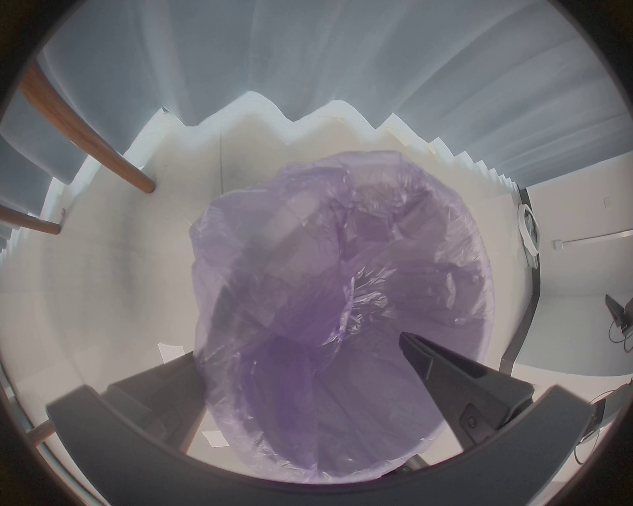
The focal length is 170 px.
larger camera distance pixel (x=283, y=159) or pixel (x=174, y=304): pixel (x=283, y=159)
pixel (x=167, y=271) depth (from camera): 23.7 centimetres
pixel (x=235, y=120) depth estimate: 30.1 centimetres
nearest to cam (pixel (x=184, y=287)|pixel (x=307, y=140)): pixel (x=184, y=287)
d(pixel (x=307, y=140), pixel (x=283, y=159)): 8.6 centimetres
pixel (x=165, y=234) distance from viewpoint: 24.3 centimetres
